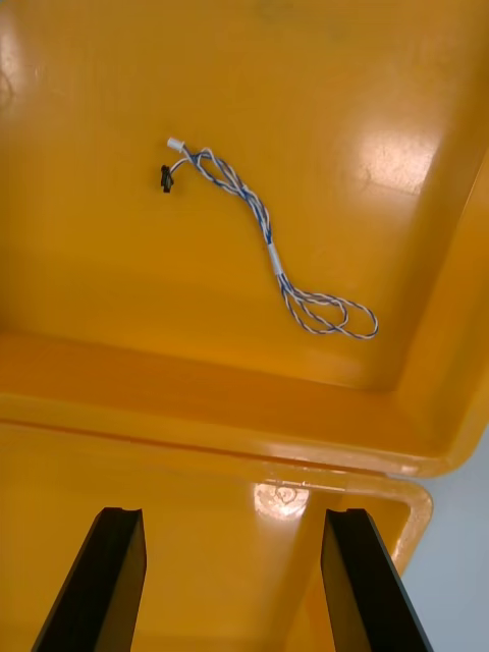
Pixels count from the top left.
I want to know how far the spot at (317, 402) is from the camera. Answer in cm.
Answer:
25.9 cm
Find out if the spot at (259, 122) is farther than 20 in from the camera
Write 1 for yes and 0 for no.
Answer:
0
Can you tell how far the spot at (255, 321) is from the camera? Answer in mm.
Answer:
263 mm
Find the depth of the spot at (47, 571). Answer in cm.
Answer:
32.1 cm
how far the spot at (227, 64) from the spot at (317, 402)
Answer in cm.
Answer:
20.2 cm
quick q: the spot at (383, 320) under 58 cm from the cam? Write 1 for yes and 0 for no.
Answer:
1
